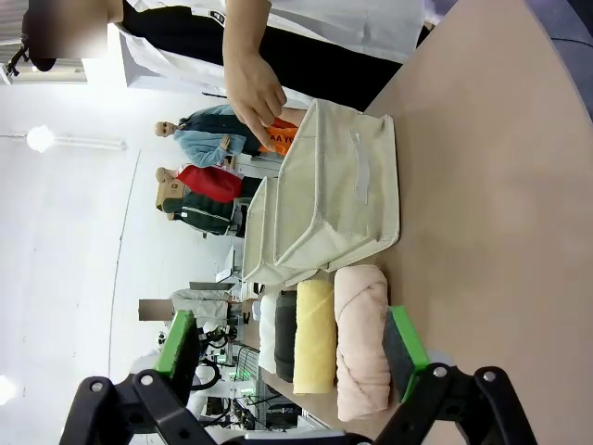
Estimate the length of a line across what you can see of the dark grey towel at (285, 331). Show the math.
Actual size ≈ 20.2 cm
Endpoints: (284, 379), (286, 292)
Size in pixels = √((286 - 284)² + (379 - 292)²) = 87 px
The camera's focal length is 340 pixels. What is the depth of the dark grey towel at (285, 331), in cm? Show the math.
Distance from the camera = focal length · actual size / size in pixels = 340 · 20.2 / 87 = 78.9 cm
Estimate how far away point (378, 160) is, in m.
0.497
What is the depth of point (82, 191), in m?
4.186
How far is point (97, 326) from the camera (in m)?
3.824
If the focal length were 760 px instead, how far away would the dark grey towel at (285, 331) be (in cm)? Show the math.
Distance from the camera = focal length · actual size / size in pixels = 760 · 20.2 / 87 = 176.5 cm
